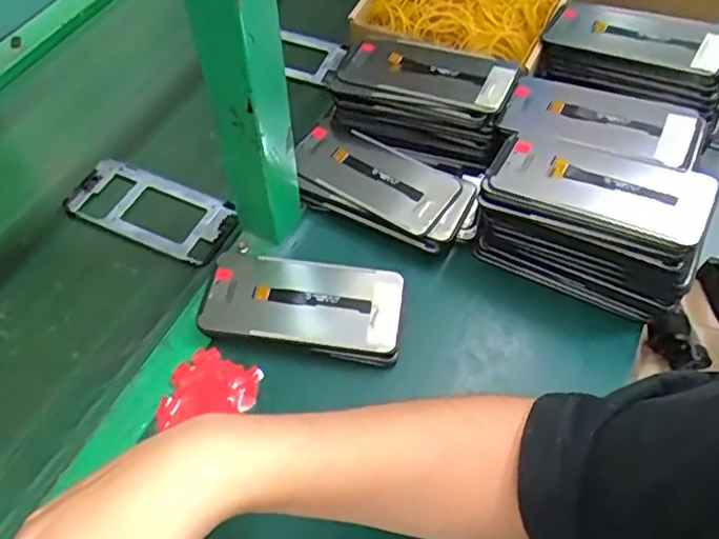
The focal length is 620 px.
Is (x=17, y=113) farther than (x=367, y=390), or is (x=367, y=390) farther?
(x=17, y=113)

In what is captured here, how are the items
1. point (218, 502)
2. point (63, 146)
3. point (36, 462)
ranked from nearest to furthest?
point (218, 502)
point (36, 462)
point (63, 146)

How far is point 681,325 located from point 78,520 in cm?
61.2

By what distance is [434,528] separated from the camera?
34.1 centimetres

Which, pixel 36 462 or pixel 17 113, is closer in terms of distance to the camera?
pixel 36 462

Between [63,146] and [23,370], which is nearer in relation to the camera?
[23,370]

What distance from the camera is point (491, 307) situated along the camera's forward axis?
0.518 metres

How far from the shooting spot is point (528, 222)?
1.599 feet

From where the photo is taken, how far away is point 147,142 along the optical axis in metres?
0.637

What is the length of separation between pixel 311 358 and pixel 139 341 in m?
0.144

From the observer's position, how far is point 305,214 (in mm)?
560

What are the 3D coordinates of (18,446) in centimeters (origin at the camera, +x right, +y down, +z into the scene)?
(-25.2, 13.1, 45.8)

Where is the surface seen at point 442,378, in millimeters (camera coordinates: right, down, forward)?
(64, 85, 484)

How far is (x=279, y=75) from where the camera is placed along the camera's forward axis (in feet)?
1.402

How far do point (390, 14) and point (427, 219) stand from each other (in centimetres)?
23.1

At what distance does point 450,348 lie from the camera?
49.5 cm

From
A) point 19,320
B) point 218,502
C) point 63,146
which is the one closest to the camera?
point 218,502

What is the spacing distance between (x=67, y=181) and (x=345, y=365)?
0.348 meters

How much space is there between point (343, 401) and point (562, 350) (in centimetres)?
18.2

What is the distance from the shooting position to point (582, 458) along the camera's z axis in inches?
12.49

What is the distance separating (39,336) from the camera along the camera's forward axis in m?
0.511

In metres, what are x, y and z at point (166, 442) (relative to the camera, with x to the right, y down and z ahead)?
(-0.085, 0.077, 0.274)

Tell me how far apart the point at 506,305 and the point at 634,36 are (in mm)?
284
